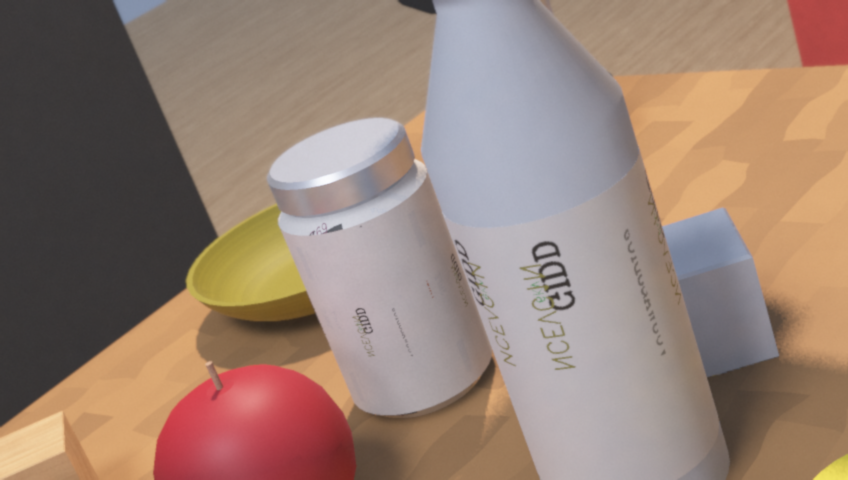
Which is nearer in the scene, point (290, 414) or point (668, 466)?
point (668, 466)

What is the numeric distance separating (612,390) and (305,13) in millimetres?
4573

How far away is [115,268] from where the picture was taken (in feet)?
3.646

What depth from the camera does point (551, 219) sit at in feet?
1.255

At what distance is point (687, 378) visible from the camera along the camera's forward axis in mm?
418

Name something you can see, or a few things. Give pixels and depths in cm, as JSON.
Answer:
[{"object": "jar", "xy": [380, 268], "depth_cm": 50.3}]

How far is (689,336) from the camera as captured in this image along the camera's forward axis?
1.383 feet

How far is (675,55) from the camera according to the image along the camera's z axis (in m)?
3.239

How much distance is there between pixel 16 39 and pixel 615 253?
75.9 cm

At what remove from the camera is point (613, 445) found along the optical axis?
41.4 centimetres

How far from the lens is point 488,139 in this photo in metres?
0.377

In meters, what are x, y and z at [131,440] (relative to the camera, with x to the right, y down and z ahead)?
(-0.129, 0.088, 0.598)

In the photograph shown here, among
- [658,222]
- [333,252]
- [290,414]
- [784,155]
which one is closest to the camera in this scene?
[658,222]

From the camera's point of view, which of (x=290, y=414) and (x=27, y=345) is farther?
(x=27, y=345)

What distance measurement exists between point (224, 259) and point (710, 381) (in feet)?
0.966

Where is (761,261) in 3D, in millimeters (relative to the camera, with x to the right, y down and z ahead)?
(137, 9, 554)

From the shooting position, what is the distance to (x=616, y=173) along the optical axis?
38.7 cm

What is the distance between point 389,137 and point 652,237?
0.448 feet
